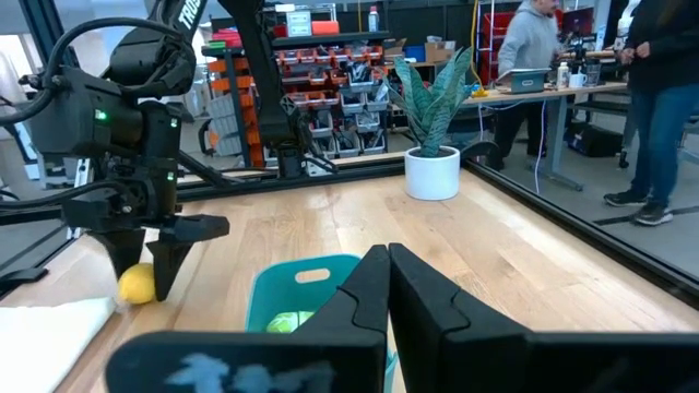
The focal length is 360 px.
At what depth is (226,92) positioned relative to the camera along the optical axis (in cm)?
224.4

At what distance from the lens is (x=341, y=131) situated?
2.068 metres

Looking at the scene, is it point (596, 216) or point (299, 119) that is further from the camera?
point (596, 216)

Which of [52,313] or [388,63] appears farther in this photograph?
[388,63]

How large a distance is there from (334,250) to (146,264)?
212 millimetres

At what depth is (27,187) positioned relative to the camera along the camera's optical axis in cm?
281.7

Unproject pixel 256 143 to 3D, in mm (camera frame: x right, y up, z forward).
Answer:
(-618, 346, 2299)

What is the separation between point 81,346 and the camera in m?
0.306

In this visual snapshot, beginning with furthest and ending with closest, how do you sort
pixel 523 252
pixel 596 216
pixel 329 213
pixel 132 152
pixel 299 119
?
pixel 596 216, pixel 299 119, pixel 329 213, pixel 523 252, pixel 132 152

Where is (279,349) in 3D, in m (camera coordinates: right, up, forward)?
(-0.007, -0.015, 0.034)

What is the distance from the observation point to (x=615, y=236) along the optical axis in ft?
1.313

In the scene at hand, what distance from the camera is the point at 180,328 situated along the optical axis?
0.331m

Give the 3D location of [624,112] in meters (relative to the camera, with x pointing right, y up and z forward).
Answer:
(2.092, 0.640, 2.668)

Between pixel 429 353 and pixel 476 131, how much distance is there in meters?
3.215

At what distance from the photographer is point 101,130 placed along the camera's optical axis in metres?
0.296

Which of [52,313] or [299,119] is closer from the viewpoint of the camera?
[52,313]

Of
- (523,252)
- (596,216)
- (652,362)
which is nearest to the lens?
(652,362)

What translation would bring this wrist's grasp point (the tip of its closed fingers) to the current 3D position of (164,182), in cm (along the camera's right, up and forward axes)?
(-19.1, 3.2, 23.0)

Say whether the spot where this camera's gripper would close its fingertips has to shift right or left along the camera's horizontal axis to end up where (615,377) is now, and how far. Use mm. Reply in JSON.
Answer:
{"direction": "right", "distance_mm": 16}

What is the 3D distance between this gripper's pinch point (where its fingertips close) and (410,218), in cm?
41.7

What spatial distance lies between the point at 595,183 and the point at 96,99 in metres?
2.935

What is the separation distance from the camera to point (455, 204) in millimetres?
553

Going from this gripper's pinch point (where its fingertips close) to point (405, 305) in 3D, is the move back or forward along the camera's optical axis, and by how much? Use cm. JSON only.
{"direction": "back", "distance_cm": 3.0}

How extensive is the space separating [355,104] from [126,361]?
1.994m

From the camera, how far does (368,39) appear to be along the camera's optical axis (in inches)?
73.70

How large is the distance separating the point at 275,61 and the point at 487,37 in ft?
11.894

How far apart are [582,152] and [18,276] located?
3.659 meters
